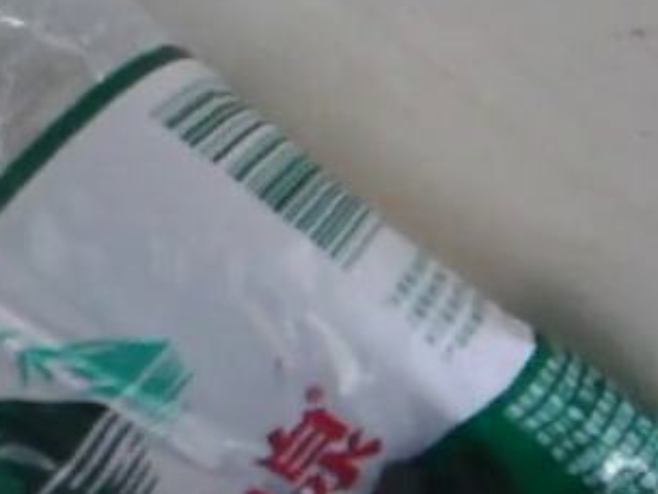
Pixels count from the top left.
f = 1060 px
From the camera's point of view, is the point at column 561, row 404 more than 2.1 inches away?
Yes

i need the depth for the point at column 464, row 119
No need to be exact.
5 inches

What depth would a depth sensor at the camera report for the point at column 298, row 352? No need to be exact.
4 inches

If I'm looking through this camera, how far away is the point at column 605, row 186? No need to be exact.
4 inches

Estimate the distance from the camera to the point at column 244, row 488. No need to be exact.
4 inches

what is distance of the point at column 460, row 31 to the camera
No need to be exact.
5 inches

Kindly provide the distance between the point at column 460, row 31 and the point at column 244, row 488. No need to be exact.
2 inches

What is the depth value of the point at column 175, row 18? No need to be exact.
5 inches

